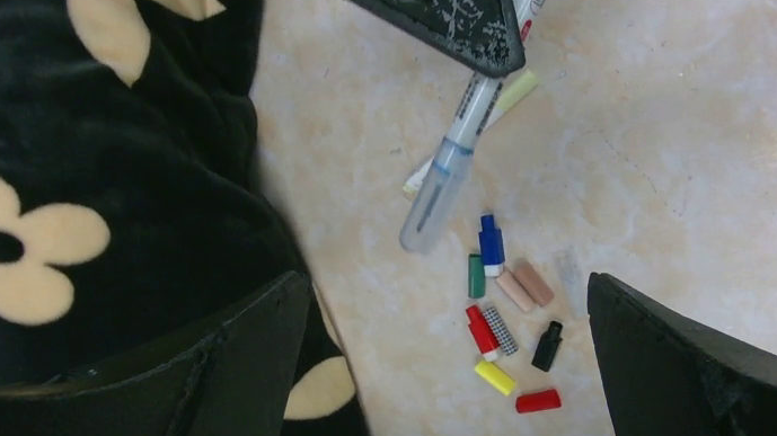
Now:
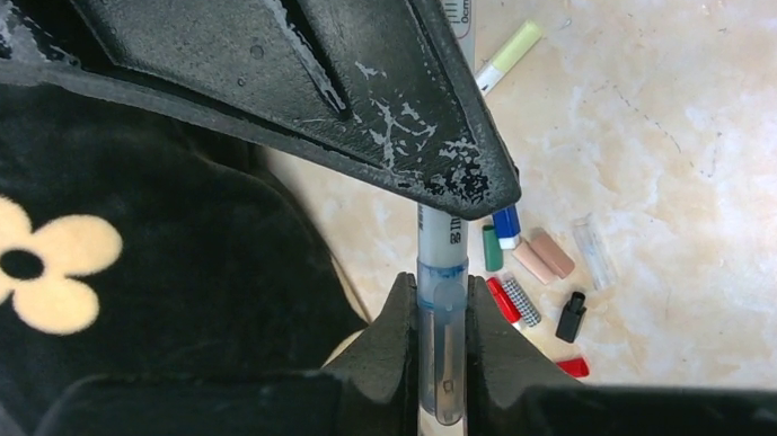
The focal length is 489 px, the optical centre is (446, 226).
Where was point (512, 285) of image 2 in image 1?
[492, 313]
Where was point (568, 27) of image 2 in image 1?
[563, 78]
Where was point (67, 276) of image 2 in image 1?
[46, 264]
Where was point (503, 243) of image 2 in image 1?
[488, 271]
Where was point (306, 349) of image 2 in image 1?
hidden
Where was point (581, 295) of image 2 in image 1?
[558, 324]
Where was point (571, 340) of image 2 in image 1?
[546, 369]
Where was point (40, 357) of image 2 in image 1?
out of view
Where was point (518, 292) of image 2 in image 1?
[497, 320]
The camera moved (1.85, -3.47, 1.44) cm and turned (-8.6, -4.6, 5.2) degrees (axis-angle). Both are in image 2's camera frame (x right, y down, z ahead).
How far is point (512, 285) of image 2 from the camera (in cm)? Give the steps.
In image 1: (492, 313)
Lens distortion: small
With the camera's turn undone = (492, 313) rotated by (8.6, 4.6, -5.2) degrees = (535, 233)
Shift in y = 233 − 285 = -52 px
Pixels from centre = 233 − 226 = 7 px
Depth = (focal length × move down − pixels from centre × move ahead) / shift = (489 × (-3.47) − 7 × 1.44) / (-52) = (-1696.83 − 10.08) / (-52) = -1706.91 / (-52) = 32.8 cm
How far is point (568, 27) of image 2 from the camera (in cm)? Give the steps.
In image 1: (563, 78)
Lens distortion: small
With the camera's turn undone = (563, 78) rotated by (8.6, 4.6, -5.2) degrees = (595, -24)
Shift in y = -24 − 27 = -51 px
Pixels from centre = -24 − 226 = -250 px
Depth = (focal length × move down − pixels from centre × move ahead) / shift = (489 × (-3.47) − (-250) × 1.44) / (-51) = (-1696.83 − (-360)) / (-51) = -1336.83 / (-51) = 26.2 cm
